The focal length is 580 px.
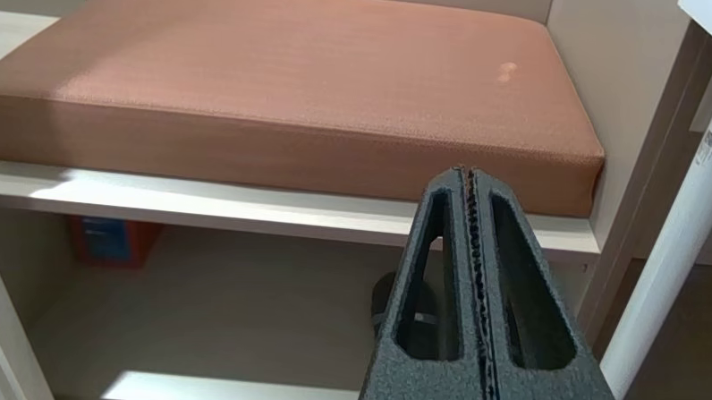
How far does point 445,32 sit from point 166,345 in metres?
0.624

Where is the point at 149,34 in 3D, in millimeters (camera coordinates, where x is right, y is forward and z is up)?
(-250, 732, 202)

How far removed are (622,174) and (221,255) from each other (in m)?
0.713

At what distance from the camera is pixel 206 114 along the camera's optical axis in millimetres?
604

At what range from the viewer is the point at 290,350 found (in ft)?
2.925

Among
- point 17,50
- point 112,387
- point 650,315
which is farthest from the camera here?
point 112,387

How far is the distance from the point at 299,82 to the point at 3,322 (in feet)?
1.333

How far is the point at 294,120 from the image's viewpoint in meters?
0.601

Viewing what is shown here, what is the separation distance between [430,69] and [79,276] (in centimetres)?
68.3

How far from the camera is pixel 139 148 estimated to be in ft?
2.073

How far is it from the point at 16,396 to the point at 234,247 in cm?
44.0

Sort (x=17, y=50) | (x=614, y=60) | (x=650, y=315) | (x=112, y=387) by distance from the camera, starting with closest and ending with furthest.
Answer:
1. (x=650, y=315)
2. (x=614, y=60)
3. (x=17, y=50)
4. (x=112, y=387)

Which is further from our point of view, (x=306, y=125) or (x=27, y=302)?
(x=27, y=302)

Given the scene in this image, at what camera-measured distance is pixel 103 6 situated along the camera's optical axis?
0.803m

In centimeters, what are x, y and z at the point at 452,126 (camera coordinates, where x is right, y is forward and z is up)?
(10.3, 60.2, 7.7)

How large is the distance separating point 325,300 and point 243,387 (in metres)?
0.199

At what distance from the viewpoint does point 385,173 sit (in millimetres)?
619

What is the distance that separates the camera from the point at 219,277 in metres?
0.998

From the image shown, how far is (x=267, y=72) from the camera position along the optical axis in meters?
0.673

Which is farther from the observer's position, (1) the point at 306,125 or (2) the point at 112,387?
(2) the point at 112,387

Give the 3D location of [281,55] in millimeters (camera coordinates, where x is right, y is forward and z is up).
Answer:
(-88, 716, 176)

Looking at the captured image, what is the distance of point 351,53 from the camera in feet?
2.404
